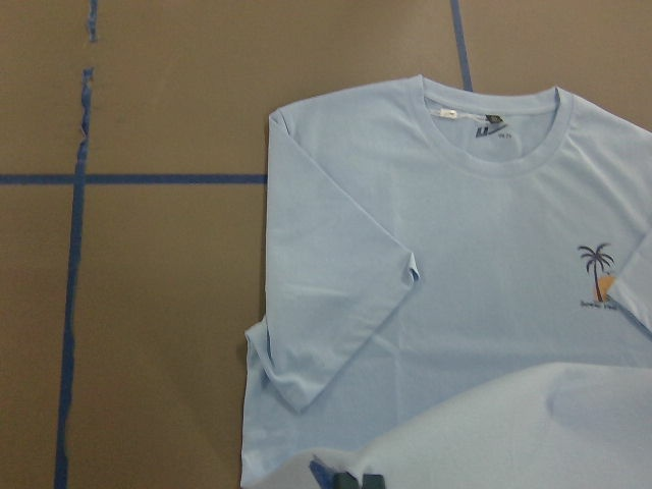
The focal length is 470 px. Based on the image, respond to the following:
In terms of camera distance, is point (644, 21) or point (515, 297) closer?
point (515, 297)

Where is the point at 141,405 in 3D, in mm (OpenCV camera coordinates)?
(-158, 135, 403)

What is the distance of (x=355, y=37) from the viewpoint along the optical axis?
1.721ft

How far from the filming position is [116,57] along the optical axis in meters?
0.477

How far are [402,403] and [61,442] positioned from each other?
11.47 inches

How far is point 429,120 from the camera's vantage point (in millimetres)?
509

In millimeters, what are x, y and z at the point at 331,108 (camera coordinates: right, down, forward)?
(5, -145, 496)

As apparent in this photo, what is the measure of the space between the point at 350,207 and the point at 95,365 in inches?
10.67

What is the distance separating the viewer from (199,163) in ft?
1.517

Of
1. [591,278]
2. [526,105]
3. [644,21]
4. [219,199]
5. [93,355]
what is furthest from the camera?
[644,21]

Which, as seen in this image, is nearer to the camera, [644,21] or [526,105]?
[526,105]

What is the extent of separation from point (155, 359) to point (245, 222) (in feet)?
0.480

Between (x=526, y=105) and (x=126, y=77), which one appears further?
(x=526, y=105)

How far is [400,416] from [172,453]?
20.0 centimetres

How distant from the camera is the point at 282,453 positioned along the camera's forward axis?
1.341 feet

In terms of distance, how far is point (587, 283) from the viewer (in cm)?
49.0

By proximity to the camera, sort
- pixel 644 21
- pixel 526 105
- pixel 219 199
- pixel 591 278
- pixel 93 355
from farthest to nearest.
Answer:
pixel 644 21, pixel 526 105, pixel 591 278, pixel 219 199, pixel 93 355

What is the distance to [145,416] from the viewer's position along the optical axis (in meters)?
0.401

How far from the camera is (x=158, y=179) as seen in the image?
45.2 cm

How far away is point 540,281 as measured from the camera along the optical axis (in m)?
0.483

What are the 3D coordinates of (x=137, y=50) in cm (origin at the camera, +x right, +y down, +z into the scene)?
(-19.3, -20.1, 48.2)

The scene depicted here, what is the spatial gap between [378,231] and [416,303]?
3.09 inches

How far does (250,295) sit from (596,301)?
35.1 cm
